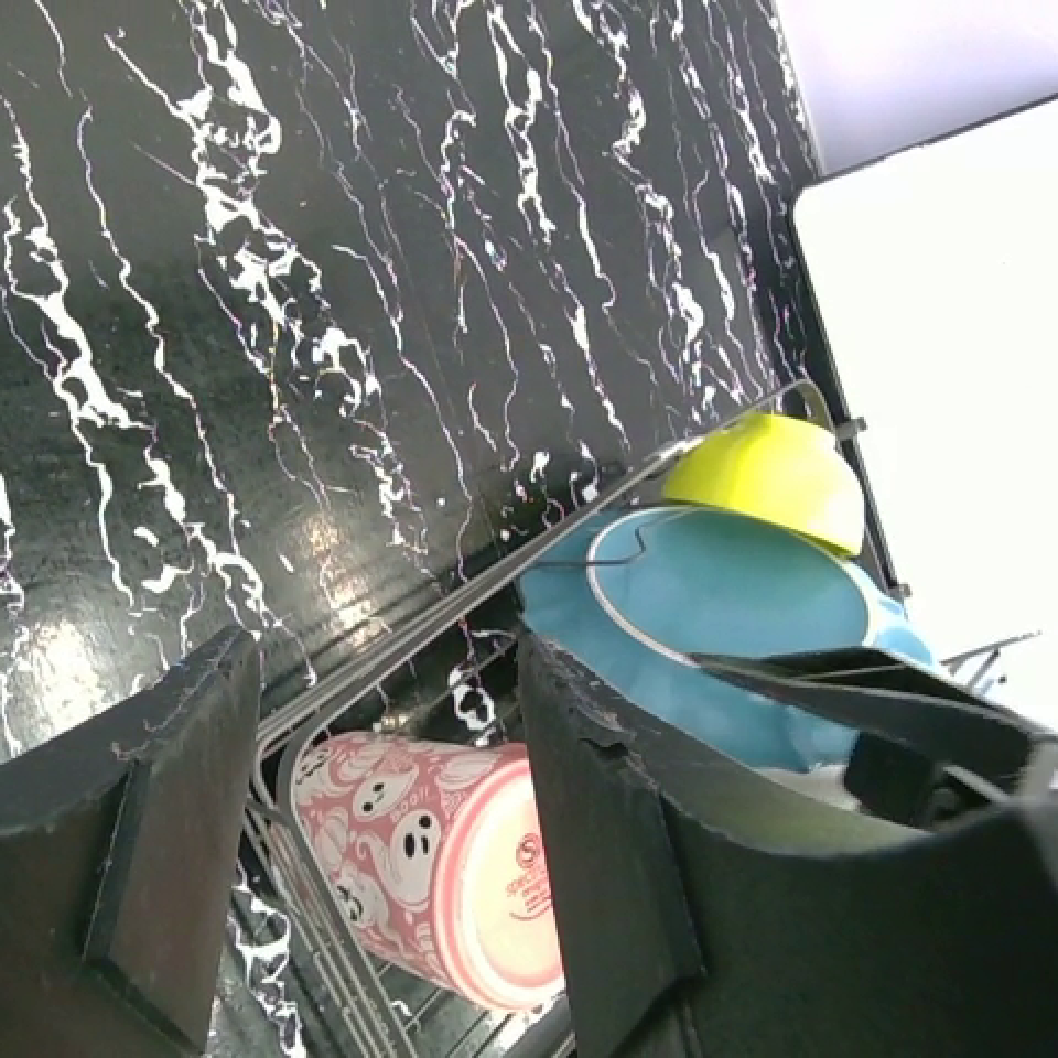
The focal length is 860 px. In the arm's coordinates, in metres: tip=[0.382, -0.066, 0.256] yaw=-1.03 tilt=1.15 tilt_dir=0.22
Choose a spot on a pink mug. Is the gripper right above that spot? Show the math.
Pink mug: at (424, 827)
Going straight down, the gripper lands at: (47, 670)
Error right in the image ~ 0.100 m
Error up in the image ~ -0.053 m
Image right, in the arm's axes = (cos(yaw), sin(yaw)) = (cos(-1.03), sin(-1.03)) = (0.515, -0.857)
Image up, in the arm's axes = (-sin(yaw), cos(yaw)) = (0.857, 0.515)
Move = error right * image right + error up * image up = 0.100 * (0.515, -0.857) + (-0.053) * (0.857, 0.515) = (0.006, -0.113) m
Goal = tip + move = (0.382, -0.066) + (0.006, -0.113) = (0.388, -0.179) m
Distance to move = sqrt(0.006**2 + (-0.113)**2) = 0.113 m
Lined up (within 0.02 m)? 0.113 >= 0.02, so no
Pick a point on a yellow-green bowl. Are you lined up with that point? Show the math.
Yellow-green bowl: at (776, 468)
Going straight down, the gripper lands at: (47, 670)
Error right in the image ~ 0.329 m
Error up in the image ~ 0.111 m
Image right, in the arm's axes = (cos(yaw), sin(yaw)) = (cos(-1.03), sin(-1.03)) = (0.515, -0.857)
Image up, in the arm's axes = (-sin(yaw), cos(yaw)) = (0.857, 0.515)
Move = error right * image right + error up * image up = 0.329 * (0.515, -0.857) + 0.111 * (0.857, 0.515) = (0.265, -0.225) m
Goal = tip + move = (0.382, -0.066) + (0.265, -0.225) = (0.647, -0.291) m
Distance to move = sqrt(0.265**2 + (-0.225)**2) = 0.348 m
Lined up (within 0.02 m)? 0.348 >= 0.02, so no
